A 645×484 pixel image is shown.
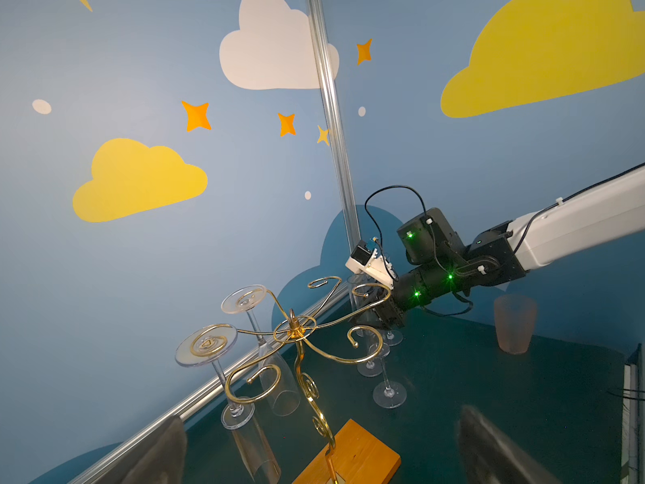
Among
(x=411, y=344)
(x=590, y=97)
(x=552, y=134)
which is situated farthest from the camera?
(x=411, y=344)

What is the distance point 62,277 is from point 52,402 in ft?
0.686

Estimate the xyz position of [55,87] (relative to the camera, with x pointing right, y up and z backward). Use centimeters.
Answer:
(-41.9, 22.5, -43.9)

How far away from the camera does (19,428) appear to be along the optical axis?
1.386 ft

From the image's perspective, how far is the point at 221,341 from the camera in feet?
0.974

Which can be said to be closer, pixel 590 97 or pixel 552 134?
pixel 590 97

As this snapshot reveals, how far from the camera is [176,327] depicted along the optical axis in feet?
1.941

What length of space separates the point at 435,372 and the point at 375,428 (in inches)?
7.61

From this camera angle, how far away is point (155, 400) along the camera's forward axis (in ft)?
1.871

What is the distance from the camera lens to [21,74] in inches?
16.30

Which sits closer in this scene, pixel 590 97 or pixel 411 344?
pixel 590 97

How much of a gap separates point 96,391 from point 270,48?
2.600 feet

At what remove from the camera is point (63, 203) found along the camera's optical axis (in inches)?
17.74

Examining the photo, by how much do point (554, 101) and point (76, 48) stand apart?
84.4cm

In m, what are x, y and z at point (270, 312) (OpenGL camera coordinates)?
(-0.151, -0.194, -0.769)

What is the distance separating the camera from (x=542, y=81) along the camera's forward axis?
1.808 ft

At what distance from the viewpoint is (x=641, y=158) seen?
1.636ft

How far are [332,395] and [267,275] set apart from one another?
1.096 feet

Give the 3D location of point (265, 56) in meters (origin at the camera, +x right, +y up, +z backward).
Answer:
(-0.138, 0.414, -0.686)

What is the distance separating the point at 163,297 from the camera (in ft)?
1.866

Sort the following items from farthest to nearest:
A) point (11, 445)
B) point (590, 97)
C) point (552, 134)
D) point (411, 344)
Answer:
point (411, 344) → point (552, 134) → point (590, 97) → point (11, 445)

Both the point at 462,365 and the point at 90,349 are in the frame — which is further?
the point at 462,365

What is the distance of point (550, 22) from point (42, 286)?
0.977 meters
